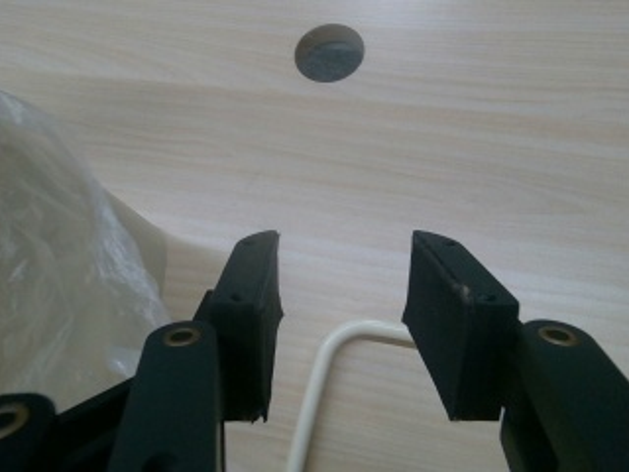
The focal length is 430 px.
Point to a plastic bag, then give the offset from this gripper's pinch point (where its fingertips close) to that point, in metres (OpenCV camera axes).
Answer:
[38, 286], offset (-0.110, 0.012, 0.045)

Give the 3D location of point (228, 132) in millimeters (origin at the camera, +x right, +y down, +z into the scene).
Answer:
(-60, -72, 296)

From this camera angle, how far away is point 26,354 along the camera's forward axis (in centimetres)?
15.4

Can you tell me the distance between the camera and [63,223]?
17.0cm

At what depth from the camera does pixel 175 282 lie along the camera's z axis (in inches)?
10.68

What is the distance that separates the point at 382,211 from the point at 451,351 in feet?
0.631

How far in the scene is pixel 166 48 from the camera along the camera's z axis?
1.066ft

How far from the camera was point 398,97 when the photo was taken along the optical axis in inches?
11.31

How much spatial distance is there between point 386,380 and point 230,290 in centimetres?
18.5

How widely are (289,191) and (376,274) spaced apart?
0.077m

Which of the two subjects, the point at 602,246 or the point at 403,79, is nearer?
the point at 602,246

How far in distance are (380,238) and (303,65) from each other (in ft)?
0.461

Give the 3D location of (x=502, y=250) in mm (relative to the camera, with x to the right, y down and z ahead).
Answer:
(109, 9, 250)

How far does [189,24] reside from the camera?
1.077ft

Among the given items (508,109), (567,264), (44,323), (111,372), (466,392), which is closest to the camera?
(466,392)

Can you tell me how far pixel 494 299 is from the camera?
0.073 m

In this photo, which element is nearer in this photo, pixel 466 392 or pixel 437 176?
pixel 466 392

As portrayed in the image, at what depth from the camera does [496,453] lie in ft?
0.729
